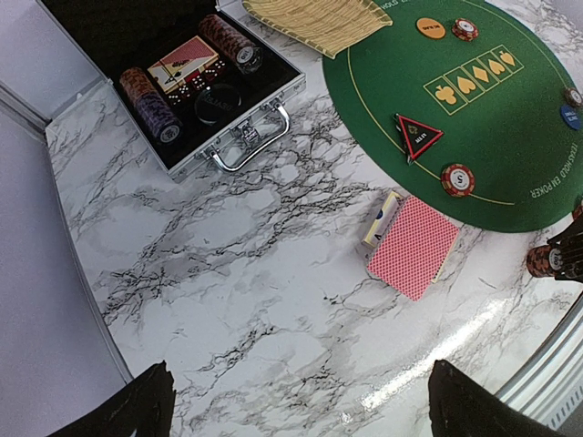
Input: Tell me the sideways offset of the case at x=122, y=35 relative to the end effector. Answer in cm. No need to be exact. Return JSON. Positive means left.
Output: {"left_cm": 23}
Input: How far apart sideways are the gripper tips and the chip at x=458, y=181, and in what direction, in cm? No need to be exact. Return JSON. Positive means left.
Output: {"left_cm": -19}
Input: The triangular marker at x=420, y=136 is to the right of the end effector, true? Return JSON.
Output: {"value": true}
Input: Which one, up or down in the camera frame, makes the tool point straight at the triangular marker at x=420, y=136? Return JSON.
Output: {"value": "up"}
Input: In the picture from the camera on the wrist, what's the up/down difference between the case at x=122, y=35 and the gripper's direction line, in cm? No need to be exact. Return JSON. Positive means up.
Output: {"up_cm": 19}
